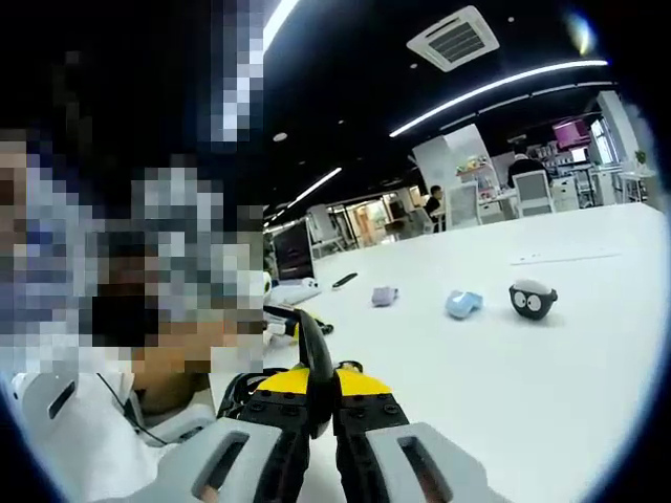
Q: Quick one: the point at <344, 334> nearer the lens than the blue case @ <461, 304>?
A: no
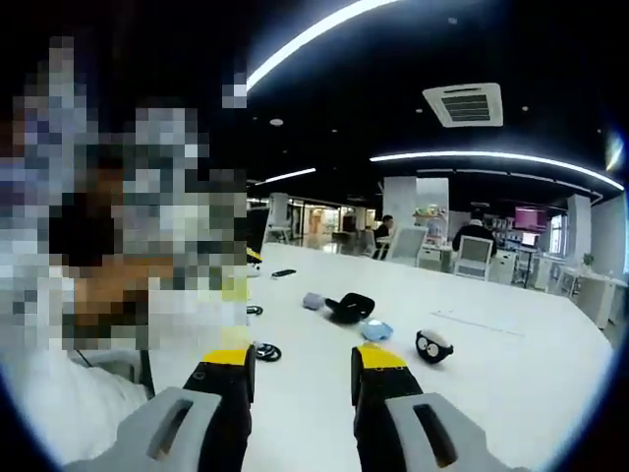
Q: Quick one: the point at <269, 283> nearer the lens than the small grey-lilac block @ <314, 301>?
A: no
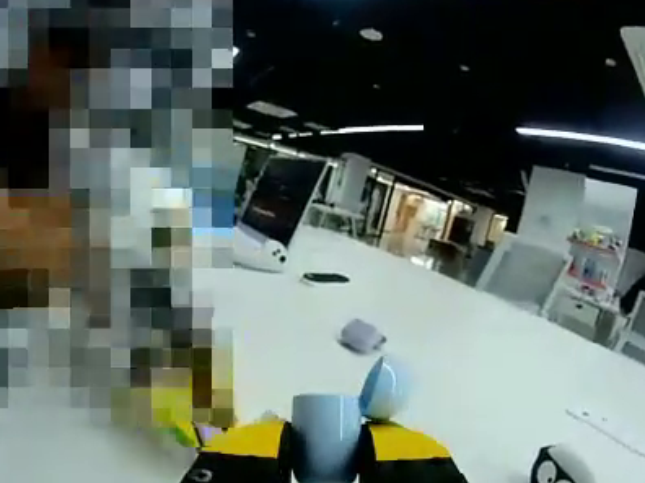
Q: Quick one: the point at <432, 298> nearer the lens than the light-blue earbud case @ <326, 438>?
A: no
